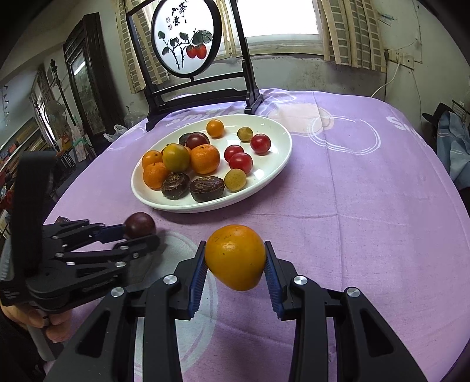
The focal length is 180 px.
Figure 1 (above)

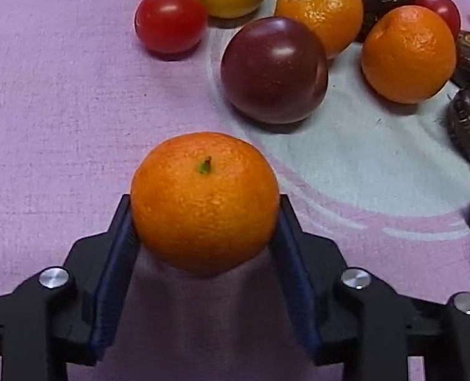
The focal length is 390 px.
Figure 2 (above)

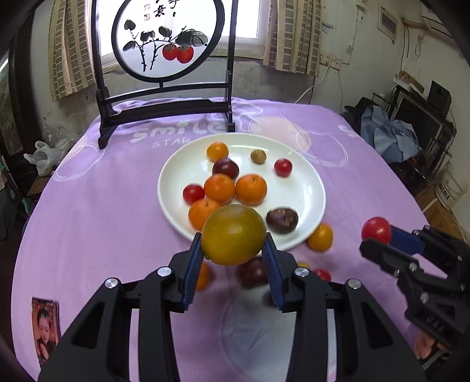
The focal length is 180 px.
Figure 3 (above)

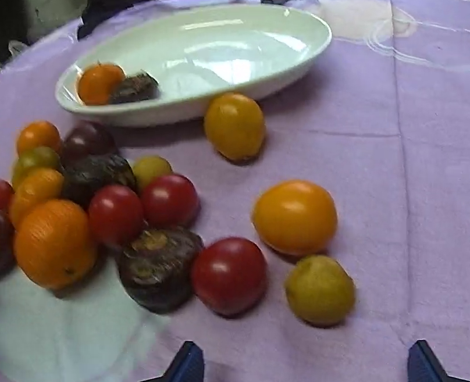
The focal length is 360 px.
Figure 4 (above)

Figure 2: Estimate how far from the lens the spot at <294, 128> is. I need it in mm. 153 mm
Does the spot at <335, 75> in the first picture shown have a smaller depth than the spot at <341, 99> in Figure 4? No
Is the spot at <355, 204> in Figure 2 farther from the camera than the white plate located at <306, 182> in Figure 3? No
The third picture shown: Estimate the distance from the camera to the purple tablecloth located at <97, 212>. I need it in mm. 236 mm
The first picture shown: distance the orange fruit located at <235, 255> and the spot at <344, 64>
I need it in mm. 883 mm
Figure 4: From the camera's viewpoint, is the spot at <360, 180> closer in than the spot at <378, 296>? No
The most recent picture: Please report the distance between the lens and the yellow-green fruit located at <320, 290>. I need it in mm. 128 mm
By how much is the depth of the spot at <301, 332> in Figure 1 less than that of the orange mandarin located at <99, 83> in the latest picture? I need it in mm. 239 mm
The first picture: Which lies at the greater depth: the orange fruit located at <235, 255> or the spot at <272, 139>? The spot at <272, 139>
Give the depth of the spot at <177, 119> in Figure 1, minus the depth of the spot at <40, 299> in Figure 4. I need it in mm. 328 mm
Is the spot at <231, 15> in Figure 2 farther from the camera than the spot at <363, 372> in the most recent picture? Yes
